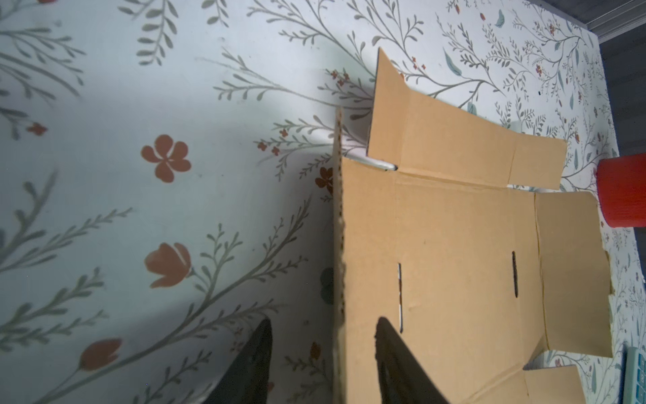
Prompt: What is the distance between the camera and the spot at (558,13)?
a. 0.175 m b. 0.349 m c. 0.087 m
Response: b.

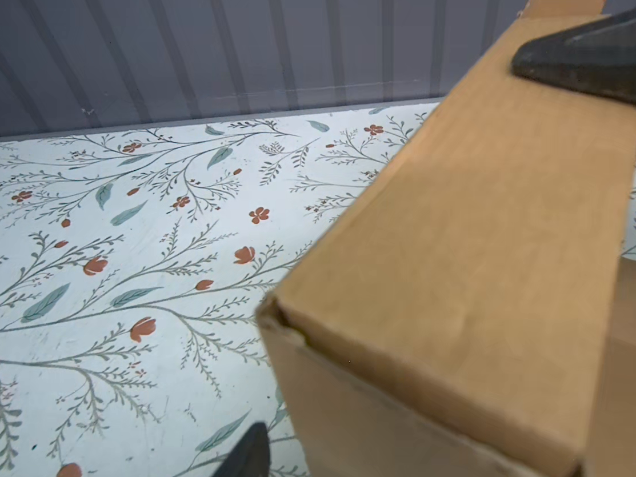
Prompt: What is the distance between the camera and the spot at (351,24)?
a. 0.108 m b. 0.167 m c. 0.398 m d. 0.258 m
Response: c.

